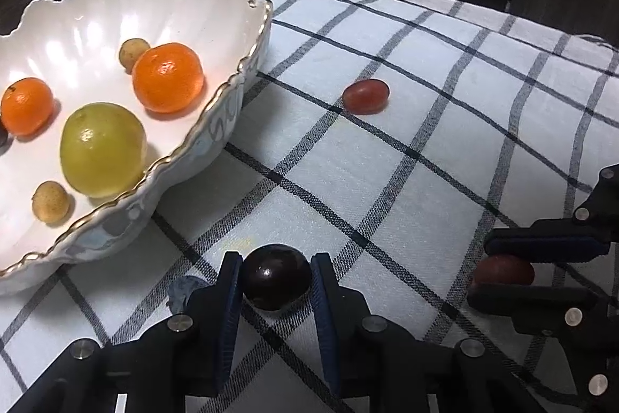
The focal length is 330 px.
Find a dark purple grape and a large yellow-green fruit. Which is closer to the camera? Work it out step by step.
Dark purple grape: pixel (276, 277), depth ≈ 11.1 cm
Large yellow-green fruit: pixel (102, 148), depth ≈ 13.5 cm
Compare the depths: 11.1 < 13.5
Answer: dark purple grape
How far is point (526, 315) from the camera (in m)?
0.087
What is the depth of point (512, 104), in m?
0.187
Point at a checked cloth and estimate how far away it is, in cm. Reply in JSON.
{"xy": [441, 147], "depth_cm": 17.2}
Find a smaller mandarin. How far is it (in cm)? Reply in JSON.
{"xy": [26, 106], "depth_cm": 18.1}
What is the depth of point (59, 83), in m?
0.232
